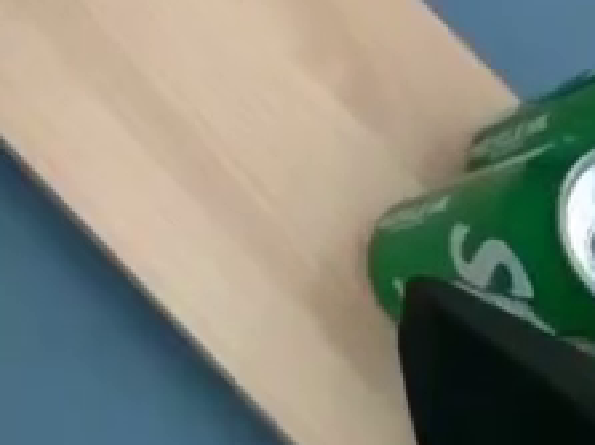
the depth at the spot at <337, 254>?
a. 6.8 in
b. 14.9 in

b. 14.9 in

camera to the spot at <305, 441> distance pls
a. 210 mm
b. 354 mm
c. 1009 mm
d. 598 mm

b. 354 mm

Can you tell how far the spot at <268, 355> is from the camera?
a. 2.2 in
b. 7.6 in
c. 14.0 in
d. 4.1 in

c. 14.0 in

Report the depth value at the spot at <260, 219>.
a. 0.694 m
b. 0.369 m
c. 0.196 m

b. 0.369 m

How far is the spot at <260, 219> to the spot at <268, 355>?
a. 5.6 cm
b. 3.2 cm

a. 5.6 cm

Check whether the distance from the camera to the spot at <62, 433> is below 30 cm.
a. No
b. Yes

a. No

